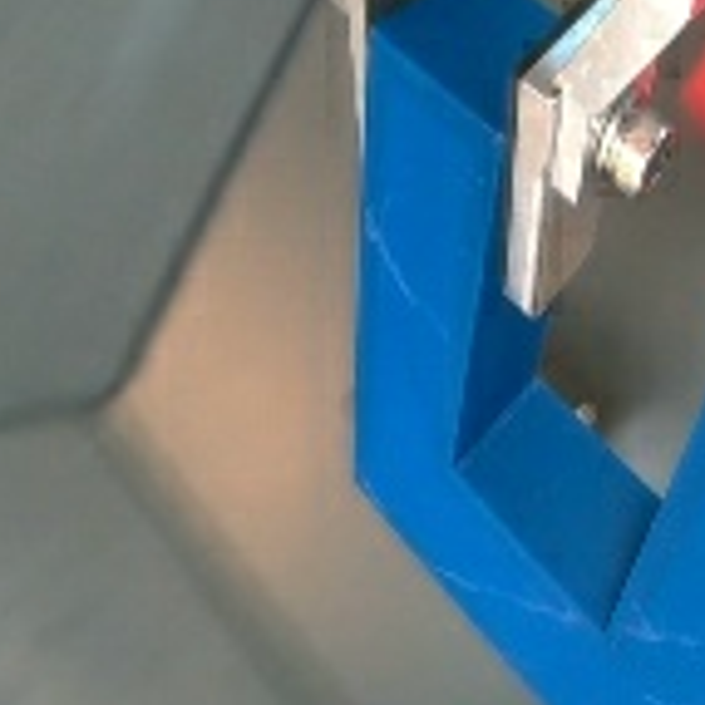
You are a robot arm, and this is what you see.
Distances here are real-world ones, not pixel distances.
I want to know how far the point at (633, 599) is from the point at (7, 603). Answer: about 17.5 in
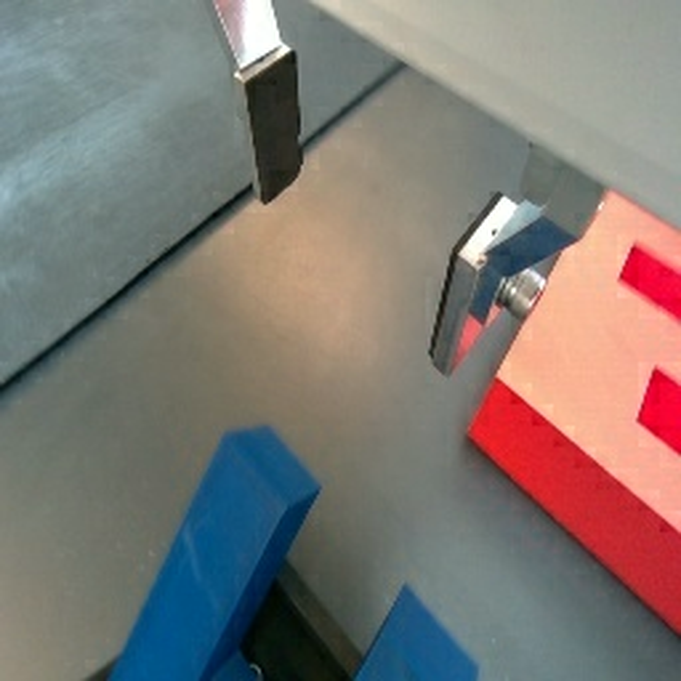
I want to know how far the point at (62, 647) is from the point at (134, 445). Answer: about 3.1 in
